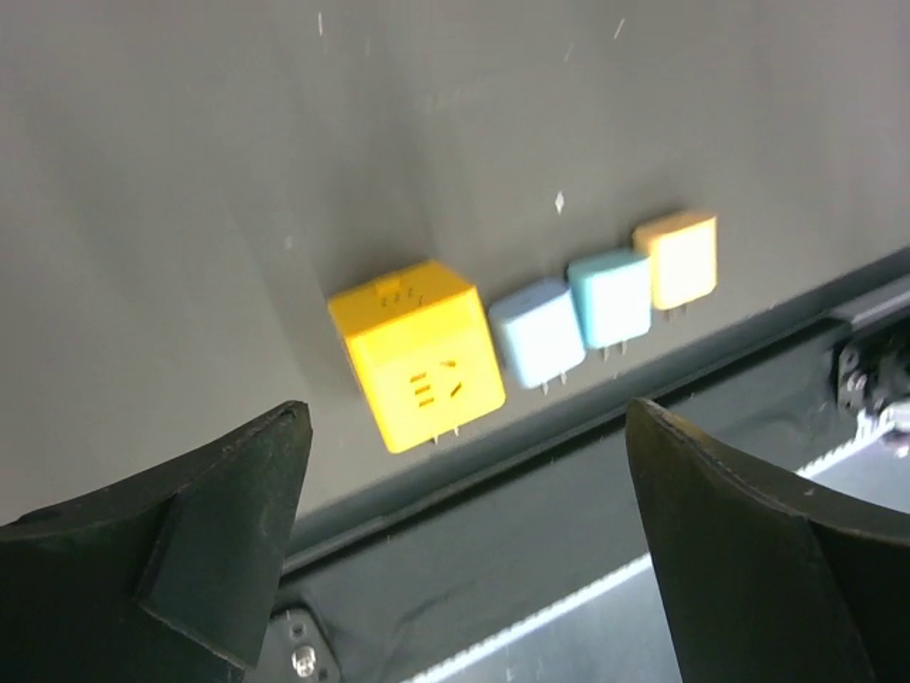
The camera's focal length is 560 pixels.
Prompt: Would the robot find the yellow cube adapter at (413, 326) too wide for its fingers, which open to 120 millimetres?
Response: nope

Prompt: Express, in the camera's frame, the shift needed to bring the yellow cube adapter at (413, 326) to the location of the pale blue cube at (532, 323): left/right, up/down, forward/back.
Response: right 56 millimetres, then up 3 millimetres, then forward 58 millimetres

